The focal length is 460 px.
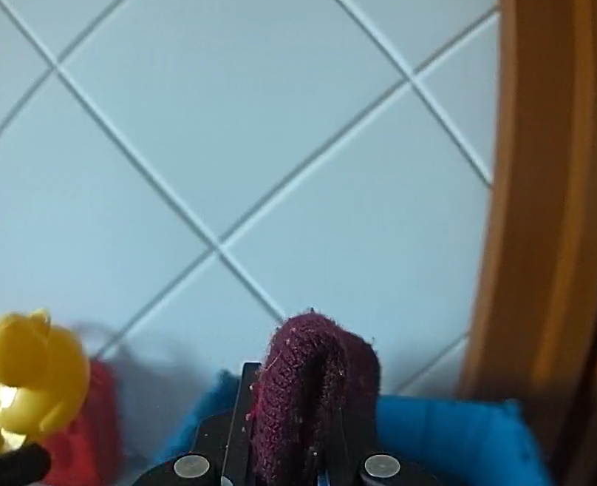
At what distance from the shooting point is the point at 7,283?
28.05 inches

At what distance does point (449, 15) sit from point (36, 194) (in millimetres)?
766

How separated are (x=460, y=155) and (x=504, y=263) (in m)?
0.196

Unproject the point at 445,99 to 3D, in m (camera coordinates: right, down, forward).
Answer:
(0.243, -0.236, 0.701)

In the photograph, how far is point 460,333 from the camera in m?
0.776

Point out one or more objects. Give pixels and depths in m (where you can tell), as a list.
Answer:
- dark red knit hat [309, 418]
- bin [457, 425]: 0.550 m

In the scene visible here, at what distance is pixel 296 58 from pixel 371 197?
252 mm

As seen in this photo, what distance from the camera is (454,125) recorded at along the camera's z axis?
0.709 meters

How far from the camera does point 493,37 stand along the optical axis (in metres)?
0.683

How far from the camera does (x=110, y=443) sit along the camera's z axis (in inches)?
25.95

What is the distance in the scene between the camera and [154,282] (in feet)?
2.394

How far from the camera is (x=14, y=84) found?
2.128ft

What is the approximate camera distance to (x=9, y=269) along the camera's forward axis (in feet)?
2.325

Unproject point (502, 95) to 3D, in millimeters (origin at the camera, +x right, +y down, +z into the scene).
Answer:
(313, -227, 627)

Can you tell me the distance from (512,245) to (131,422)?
73.5cm

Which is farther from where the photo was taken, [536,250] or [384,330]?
[384,330]
